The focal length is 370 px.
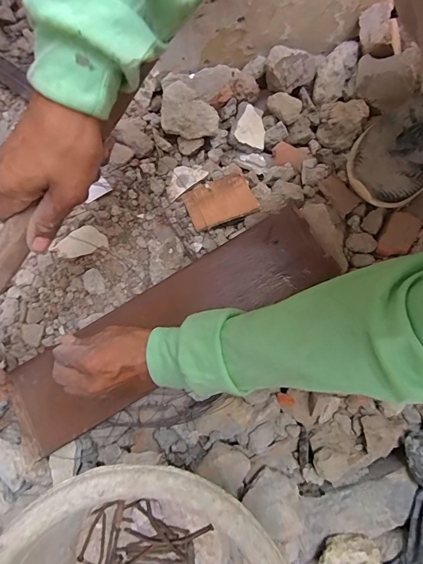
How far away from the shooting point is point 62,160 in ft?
0.820

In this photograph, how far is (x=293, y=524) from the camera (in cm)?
43.0

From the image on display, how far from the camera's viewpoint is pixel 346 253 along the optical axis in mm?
497

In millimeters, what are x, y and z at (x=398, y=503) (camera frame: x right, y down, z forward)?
(209, 246, 437)

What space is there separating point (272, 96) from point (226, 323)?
361 mm

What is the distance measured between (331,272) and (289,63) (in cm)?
31.2

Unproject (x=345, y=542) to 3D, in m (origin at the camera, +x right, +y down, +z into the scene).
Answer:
(0.145, 0.281, 0.428)

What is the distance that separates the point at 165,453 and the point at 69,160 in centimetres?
34.5

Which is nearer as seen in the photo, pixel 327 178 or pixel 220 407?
pixel 220 407

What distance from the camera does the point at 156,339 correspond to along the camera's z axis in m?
0.397

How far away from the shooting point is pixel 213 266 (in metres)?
0.466

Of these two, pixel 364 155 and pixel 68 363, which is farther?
pixel 364 155

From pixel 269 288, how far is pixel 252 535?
0.847ft

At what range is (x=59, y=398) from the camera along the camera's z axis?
0.434 m

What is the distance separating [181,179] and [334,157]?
8.96 inches

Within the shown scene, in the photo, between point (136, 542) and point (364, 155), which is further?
point (364, 155)

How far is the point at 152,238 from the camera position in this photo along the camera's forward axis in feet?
1.654

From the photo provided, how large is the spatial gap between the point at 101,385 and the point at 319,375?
22.0 cm

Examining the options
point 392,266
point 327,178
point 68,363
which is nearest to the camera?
point 392,266

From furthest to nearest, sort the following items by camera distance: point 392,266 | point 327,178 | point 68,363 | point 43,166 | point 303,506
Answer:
point 327,178, point 303,506, point 68,363, point 392,266, point 43,166

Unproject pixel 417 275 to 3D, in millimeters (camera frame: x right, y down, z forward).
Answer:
(142, -6, 258)

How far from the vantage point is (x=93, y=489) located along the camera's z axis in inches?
11.00

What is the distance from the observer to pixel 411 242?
0.491 meters
